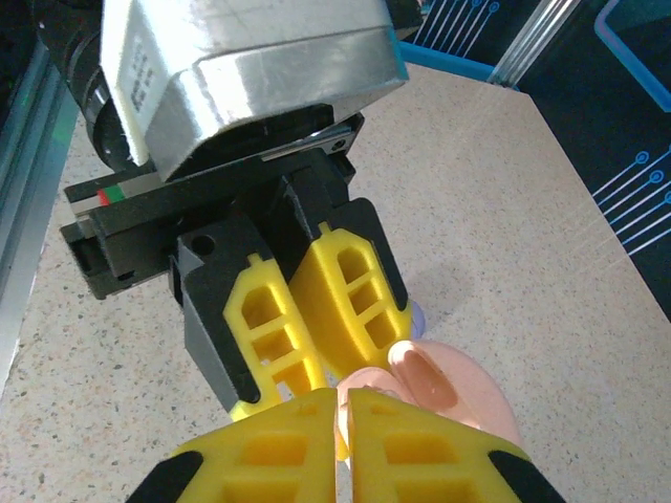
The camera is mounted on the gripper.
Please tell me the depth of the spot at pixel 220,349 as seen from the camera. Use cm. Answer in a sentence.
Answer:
The spot at pixel 220,349 lies at roughly 11 centimetres from the camera.
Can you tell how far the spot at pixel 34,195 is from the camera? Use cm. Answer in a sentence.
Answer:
The distance between the lens and the spot at pixel 34,195 is 34 centimetres.
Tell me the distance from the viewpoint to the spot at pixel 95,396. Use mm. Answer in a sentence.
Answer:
Along the camera's viewing axis, the spot at pixel 95,396 is 271 millimetres out.
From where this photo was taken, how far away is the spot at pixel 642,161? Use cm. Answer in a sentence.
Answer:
The z-distance from the camera to the spot at pixel 642,161 is 58 centimetres.
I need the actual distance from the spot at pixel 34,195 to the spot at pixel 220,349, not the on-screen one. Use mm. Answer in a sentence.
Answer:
A string stretched from the spot at pixel 34,195 to the spot at pixel 220,349 would measure 328 millimetres.
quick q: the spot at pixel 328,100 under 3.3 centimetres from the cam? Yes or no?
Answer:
no
